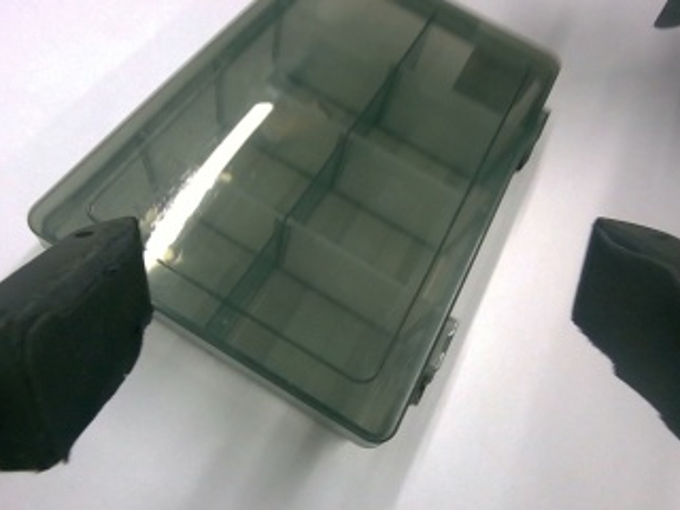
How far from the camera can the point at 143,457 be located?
161 millimetres

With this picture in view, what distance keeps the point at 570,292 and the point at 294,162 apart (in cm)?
14.7

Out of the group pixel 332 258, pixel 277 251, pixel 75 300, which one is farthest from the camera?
pixel 277 251

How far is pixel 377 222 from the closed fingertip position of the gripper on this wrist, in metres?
0.108

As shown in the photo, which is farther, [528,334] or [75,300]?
[528,334]

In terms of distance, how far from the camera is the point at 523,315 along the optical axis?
213 millimetres

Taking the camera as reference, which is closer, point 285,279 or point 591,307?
point 591,307

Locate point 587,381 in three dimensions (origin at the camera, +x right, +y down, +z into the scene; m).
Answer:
(0.109, 0.056, 0.205)

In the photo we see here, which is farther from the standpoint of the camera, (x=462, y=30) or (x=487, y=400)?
(x=462, y=30)

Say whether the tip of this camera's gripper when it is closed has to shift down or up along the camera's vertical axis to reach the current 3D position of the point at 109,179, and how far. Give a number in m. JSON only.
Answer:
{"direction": "up", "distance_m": 0.028}

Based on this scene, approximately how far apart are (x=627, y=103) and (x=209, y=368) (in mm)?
295

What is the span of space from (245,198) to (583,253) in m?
0.170

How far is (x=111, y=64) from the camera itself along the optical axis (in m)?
0.230

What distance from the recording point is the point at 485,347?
0.203 m

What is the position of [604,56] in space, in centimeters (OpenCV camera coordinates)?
(17.7, -13.3, 31.0)

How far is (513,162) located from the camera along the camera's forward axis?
193 millimetres

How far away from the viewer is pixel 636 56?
0.316m

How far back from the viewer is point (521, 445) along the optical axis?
188 millimetres

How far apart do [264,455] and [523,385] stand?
0.112 metres

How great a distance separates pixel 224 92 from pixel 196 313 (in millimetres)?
100

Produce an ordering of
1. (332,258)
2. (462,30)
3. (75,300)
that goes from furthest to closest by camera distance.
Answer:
(462,30) > (332,258) > (75,300)

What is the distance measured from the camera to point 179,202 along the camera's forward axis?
204mm

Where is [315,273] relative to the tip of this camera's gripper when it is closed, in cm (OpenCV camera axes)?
(-1.7, 0.5, 7.4)

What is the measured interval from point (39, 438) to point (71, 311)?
0.056 feet

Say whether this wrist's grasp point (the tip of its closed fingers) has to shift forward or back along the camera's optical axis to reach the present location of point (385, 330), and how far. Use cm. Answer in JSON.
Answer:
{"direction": "forward", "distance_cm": 8.4}

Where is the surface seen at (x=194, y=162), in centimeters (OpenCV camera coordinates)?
(-6.8, -4.3, 21.4)

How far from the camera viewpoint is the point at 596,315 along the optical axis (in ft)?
0.270
